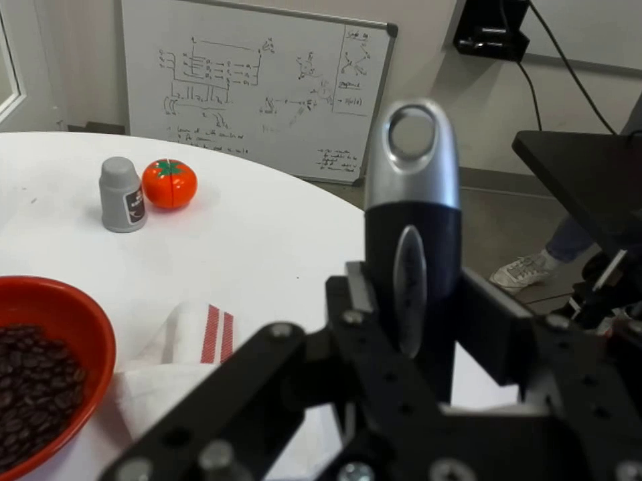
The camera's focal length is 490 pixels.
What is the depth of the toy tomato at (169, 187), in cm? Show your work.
Physical span ≈ 5.6 cm
Opposite edges: (169, 159), (169, 208)
Span in pixels = 208 − 159 = 49 px
Depth = focal length × physical span ÷ span in pixels = 490 × 5.6 ÷ 49 = 56.0 cm
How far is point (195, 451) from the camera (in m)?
0.082
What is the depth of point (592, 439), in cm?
7.8
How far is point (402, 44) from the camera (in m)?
1.843
